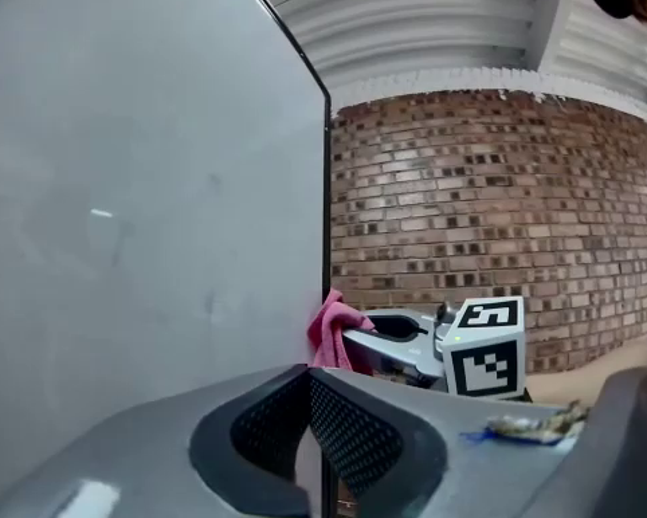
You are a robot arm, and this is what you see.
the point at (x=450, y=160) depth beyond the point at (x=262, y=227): 611 mm.
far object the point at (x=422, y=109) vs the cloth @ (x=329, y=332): The point at (x=422, y=109).
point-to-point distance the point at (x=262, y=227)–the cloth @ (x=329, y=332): 127 mm.
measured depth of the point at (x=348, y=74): 1162 mm.
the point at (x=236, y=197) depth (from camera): 145 mm.
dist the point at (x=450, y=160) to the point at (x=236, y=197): 983 mm.
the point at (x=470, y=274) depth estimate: 681 mm.
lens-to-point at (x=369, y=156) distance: 933 mm.
